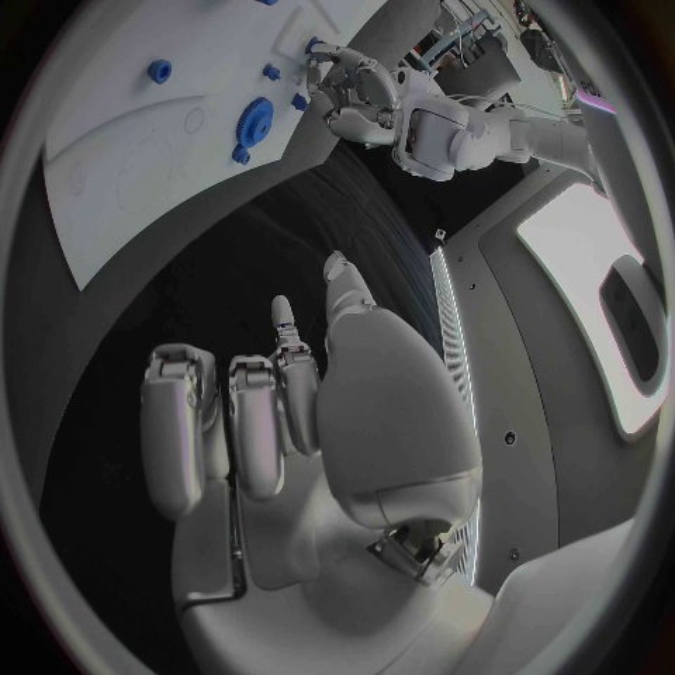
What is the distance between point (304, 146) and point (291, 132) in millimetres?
150

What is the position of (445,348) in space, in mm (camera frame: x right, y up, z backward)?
(1164, -86, -1750)

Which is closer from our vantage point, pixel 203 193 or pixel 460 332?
pixel 203 193

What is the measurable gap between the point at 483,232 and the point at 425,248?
0.976m

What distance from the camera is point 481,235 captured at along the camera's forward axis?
1.969 meters

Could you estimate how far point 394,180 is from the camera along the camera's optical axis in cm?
232.1

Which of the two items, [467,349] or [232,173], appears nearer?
[232,173]

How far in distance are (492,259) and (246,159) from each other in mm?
2526

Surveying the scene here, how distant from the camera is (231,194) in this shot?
28.2 centimetres

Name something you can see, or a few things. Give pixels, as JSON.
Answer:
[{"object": "gear", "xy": [258, 120]}]

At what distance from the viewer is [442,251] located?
8.536 ft

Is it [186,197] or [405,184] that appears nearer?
[186,197]

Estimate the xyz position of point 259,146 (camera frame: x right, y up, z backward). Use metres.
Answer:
(-0.121, 0.256, -0.243)

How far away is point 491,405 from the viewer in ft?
3.550

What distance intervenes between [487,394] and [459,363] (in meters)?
0.407

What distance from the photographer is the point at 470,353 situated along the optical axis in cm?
145.9

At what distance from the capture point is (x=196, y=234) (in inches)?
9.97

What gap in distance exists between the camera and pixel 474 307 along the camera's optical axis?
1.647 metres
